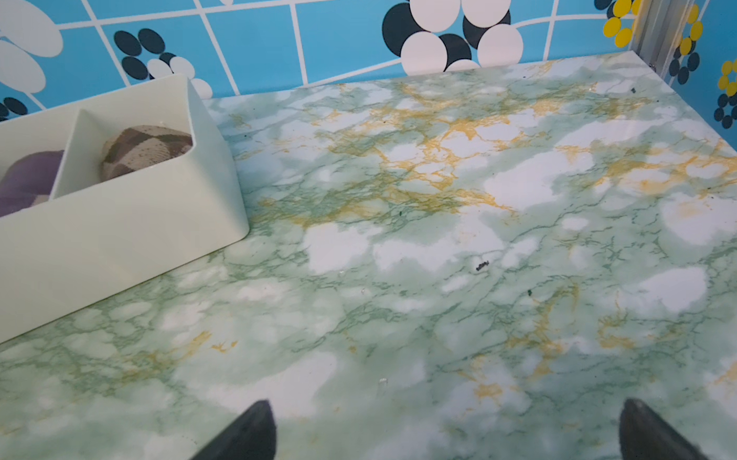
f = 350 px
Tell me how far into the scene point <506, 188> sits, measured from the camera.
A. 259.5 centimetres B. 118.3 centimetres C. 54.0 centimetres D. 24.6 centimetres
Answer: D
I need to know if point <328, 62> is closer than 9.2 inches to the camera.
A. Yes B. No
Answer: B
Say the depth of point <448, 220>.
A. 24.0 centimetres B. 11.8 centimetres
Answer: A
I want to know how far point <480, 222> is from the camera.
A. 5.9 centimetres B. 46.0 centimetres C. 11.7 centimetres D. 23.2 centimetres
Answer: D
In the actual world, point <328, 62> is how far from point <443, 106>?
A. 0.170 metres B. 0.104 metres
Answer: A
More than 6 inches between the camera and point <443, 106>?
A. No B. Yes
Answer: B
